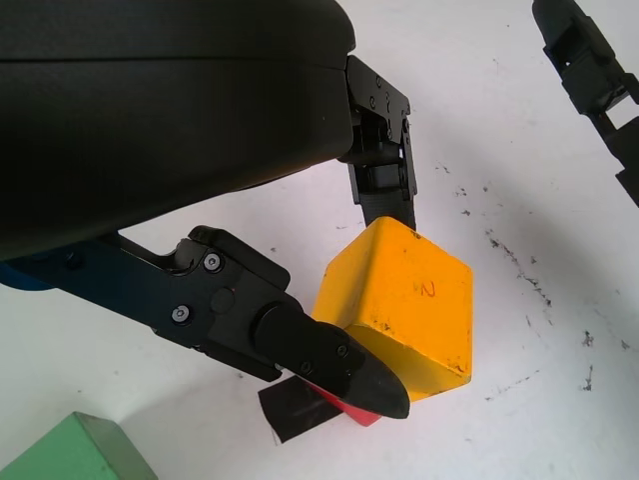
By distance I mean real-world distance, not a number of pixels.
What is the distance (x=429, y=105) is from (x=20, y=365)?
0.325 meters

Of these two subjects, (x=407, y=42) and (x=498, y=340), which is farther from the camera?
(x=407, y=42)

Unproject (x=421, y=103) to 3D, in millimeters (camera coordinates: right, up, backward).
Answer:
(84, 108, -316)

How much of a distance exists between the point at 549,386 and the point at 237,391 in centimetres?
18.3

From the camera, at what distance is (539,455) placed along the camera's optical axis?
21.4cm

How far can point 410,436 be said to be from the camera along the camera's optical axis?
0.213 m

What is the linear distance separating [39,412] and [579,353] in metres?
0.311

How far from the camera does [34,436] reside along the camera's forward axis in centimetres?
19.6

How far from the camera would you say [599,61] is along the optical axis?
0.229 metres

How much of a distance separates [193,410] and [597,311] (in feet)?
0.851

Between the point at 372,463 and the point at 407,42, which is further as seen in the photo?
the point at 407,42

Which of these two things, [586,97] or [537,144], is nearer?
[586,97]

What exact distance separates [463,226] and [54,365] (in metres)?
0.264

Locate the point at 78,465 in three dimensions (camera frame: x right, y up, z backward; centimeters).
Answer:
(-9.2, -8.7, -14.8)

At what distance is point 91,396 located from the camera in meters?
0.206

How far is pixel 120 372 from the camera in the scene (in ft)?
0.697

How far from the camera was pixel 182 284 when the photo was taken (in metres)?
0.080

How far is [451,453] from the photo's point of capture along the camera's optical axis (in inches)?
8.29

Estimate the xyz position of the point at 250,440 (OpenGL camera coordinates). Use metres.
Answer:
(-0.036, -0.107, -0.205)

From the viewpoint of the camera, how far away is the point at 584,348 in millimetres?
244

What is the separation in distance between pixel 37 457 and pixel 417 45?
37.8cm
